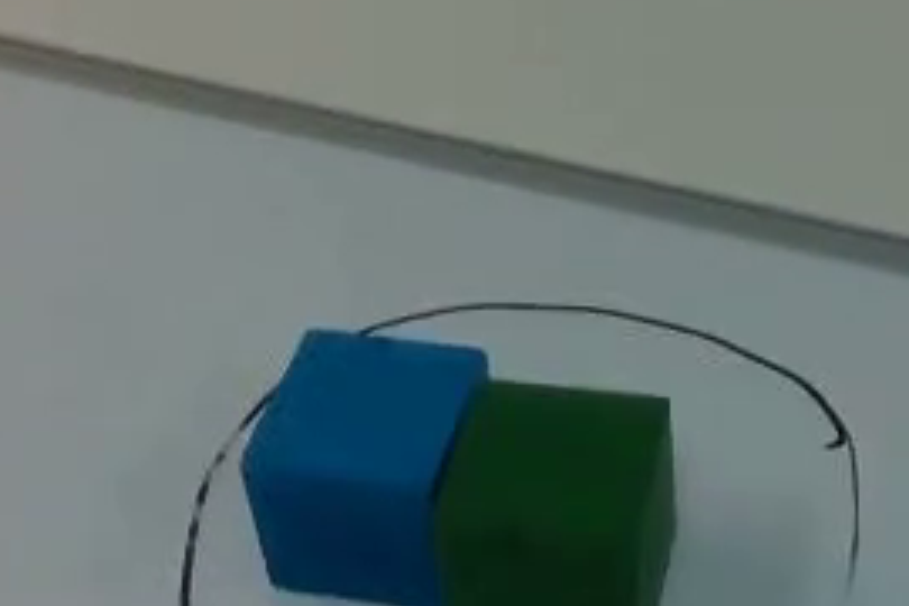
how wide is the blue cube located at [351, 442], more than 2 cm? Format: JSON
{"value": true}
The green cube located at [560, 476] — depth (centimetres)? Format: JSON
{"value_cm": 48.7}
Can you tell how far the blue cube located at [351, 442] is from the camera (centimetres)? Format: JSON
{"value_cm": 50.0}
